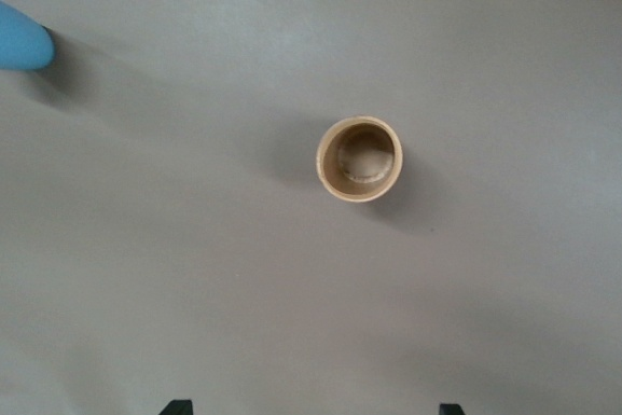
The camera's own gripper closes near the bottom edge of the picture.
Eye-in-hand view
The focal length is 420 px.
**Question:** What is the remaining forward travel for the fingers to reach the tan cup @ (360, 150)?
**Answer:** 14.3 in

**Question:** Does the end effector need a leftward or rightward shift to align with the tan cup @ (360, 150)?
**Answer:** right

